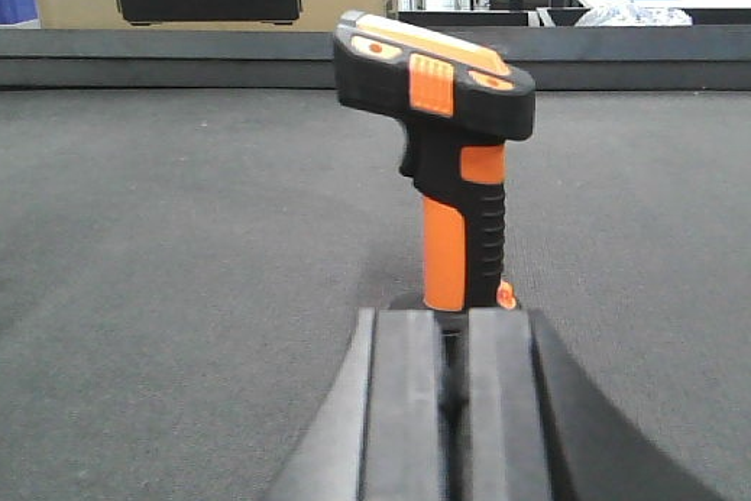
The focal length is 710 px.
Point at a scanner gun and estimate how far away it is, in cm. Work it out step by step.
Pixel: (446, 154)
Edge pixels: (434, 31), (434, 307)
Size in the image = 307 - 31 = 276 px
Real size ≈ 14.7 cm
Distance from the camera = focal length · real size / size in the image = 710 · 14.7 / 276 = 37.8 cm
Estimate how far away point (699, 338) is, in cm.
41.6
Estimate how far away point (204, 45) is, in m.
0.980
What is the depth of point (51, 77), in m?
1.003
